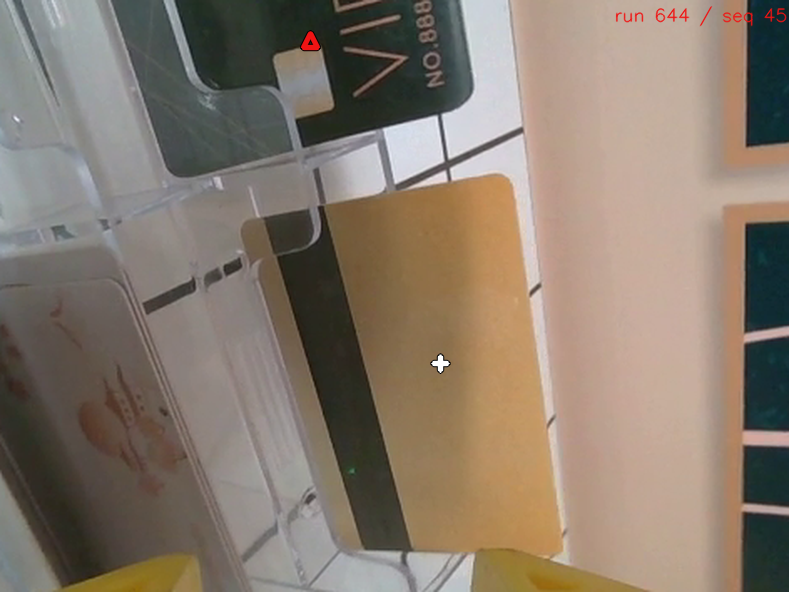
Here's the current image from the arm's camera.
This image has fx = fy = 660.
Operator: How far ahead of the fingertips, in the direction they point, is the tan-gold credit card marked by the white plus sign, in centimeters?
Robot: 5.0
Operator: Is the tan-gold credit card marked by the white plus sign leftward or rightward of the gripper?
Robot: right
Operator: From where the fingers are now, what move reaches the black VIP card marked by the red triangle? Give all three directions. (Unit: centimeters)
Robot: left: 0.4; up: 6.9; forward: 5.2
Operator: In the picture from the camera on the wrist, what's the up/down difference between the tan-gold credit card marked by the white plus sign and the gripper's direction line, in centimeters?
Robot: up: 0.9
